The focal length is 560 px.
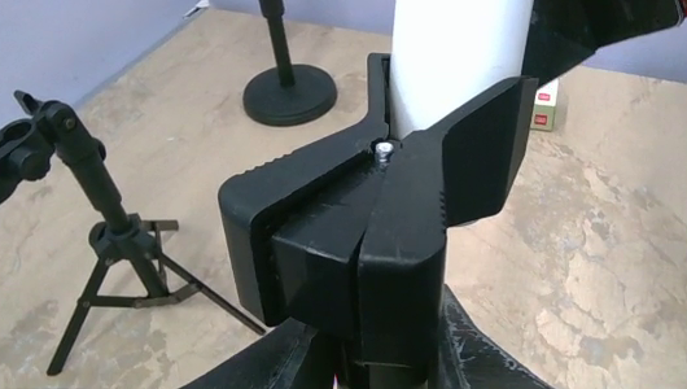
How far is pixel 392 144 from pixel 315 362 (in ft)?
0.15

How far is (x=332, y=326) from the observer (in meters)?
0.09

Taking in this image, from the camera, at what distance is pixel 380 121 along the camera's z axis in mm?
119

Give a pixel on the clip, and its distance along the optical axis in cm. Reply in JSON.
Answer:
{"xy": [376, 223], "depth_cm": 9.1}

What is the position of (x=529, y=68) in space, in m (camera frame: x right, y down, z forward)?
(0.071, -0.048, 0.206)

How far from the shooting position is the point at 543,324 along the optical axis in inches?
16.51

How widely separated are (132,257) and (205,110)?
0.30m

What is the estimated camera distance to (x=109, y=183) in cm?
38.3

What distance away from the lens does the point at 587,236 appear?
47.7 cm

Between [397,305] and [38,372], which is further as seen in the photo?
[38,372]

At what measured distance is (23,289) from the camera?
507 millimetres

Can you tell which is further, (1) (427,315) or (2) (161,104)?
(2) (161,104)

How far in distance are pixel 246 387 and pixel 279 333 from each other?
1.01 inches

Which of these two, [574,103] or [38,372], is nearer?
[38,372]

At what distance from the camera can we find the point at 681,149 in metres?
0.54

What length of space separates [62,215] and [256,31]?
14.79 inches

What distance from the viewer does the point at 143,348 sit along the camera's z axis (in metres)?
0.45

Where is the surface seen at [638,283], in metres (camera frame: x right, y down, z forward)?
(0.245, 0.074, 0.434)
